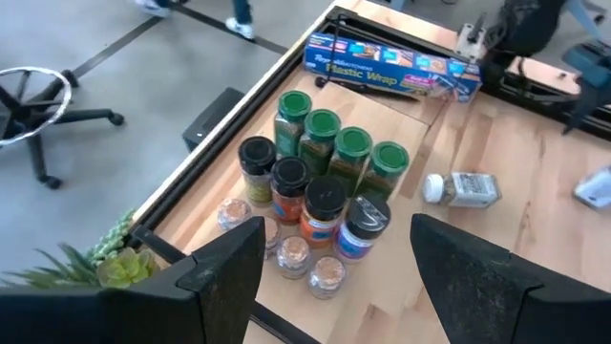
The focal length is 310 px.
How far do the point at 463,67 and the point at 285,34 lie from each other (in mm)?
1640

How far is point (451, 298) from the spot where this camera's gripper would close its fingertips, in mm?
42

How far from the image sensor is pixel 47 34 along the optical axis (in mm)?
1842

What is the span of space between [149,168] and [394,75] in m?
1.211

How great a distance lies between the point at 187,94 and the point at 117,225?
54.75 inches

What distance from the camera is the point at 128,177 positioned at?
4.516 feet

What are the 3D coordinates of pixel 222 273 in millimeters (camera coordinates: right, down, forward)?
(-19, 22, 69)

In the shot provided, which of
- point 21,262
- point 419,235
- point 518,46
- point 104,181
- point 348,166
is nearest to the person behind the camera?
point 419,235

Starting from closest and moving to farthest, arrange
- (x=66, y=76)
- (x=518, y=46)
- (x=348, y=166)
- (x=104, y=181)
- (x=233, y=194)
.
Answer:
(x=348, y=166) < (x=233, y=194) < (x=518, y=46) < (x=104, y=181) < (x=66, y=76)

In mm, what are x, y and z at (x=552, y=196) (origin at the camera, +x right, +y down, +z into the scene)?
(421, 37, 526)

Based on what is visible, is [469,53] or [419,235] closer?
[419,235]

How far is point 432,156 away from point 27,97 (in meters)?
1.839

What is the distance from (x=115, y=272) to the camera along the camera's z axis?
1.116ft

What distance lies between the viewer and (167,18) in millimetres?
2018

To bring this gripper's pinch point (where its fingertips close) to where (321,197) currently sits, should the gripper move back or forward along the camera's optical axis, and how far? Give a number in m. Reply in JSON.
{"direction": "forward", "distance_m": 0.209}

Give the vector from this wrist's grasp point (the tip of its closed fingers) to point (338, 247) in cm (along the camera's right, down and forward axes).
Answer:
(2.8, 7.1, 27.0)

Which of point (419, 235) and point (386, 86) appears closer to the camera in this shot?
point (419, 235)

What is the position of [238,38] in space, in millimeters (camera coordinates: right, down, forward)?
(-440, -863, 1958)

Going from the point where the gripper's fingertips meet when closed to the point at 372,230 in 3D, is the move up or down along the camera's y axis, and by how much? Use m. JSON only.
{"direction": "down", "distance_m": 0.037}

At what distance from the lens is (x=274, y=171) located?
1.115 ft

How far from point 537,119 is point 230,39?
1800mm

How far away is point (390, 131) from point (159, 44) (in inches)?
73.14

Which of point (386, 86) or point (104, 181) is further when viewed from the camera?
point (104, 181)

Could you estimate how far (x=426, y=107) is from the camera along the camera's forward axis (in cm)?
61.7

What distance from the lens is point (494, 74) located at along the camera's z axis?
615mm

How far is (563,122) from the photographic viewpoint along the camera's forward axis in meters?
0.618

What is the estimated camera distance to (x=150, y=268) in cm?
35.3
